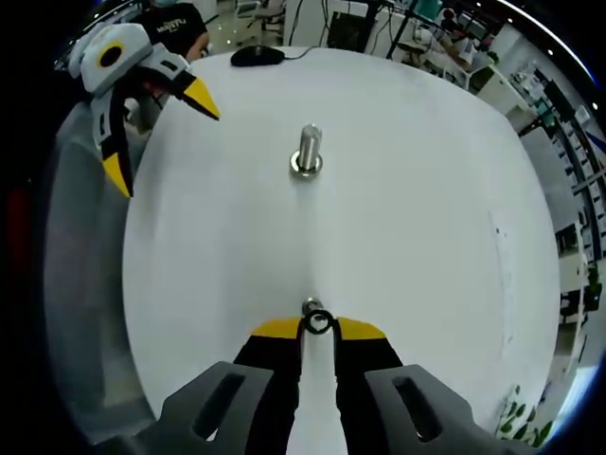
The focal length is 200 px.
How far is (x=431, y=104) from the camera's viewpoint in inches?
12.46

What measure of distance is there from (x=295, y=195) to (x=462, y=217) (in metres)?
0.25

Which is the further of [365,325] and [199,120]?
[199,120]

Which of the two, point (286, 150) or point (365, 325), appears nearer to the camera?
point (365, 325)

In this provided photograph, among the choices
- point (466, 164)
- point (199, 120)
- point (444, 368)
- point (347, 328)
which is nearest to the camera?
point (347, 328)

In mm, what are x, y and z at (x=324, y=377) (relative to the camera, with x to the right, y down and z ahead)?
(14, 151, 168)

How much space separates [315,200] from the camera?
0.22m

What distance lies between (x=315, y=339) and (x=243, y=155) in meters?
0.22

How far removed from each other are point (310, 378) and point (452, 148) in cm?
41.9

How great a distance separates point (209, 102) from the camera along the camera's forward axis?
0.14m

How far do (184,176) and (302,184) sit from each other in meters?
0.15

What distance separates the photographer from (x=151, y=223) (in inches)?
7.40

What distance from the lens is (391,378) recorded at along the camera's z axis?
0.165 ft

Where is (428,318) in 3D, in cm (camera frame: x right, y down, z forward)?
(14.1, 10.5, 19.5)

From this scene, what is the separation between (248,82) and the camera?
267 millimetres

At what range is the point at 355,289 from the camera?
0.20 meters

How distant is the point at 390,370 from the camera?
5.5 cm

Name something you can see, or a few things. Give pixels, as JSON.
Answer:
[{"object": "small washer", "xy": [317, 323]}]
